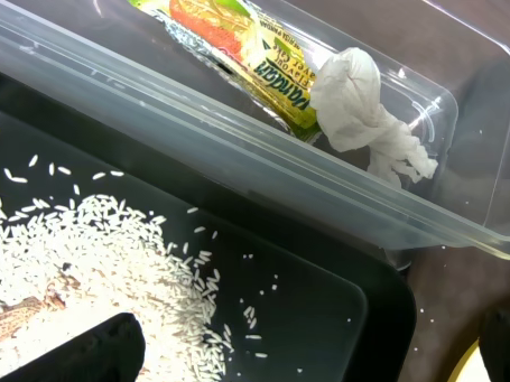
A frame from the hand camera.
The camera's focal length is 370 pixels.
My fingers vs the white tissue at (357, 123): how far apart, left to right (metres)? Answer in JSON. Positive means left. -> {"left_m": -0.026}
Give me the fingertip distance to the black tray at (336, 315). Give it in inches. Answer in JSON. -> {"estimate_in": 4.9}
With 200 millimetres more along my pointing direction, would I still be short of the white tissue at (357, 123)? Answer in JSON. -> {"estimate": false}
